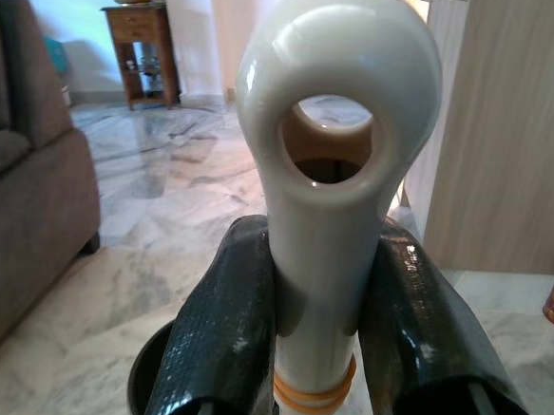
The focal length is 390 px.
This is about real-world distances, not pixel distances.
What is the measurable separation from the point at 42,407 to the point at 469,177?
116.6cm

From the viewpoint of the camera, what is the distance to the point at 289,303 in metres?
0.079

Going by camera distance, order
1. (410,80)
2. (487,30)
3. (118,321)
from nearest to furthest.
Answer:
(410,80) < (487,30) < (118,321)

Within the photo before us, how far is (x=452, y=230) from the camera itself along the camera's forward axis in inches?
43.12

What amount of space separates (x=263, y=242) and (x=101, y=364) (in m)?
1.046

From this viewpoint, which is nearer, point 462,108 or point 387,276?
point 387,276

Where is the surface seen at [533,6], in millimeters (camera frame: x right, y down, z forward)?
(544, -428, 805)

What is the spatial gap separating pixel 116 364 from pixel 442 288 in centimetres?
104.6

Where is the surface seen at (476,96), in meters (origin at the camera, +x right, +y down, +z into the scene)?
(0.473, -0.264, 0.901)

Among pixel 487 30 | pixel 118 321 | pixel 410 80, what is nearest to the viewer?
pixel 410 80

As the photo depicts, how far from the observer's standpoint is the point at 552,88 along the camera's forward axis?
87.3 cm

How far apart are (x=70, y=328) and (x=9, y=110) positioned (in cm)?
58.5

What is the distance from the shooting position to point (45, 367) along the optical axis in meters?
0.964

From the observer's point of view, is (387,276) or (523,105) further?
(523,105)

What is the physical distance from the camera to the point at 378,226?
0.065 meters

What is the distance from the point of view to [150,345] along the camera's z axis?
0.676 metres

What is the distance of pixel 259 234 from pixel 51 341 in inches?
45.87

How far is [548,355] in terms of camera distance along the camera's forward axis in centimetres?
90.4

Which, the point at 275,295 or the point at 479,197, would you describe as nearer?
the point at 275,295

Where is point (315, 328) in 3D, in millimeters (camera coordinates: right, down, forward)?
(8, 25, 81)

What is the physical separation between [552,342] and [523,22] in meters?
0.755

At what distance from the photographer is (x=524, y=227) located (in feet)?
3.487

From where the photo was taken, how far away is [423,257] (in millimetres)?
73
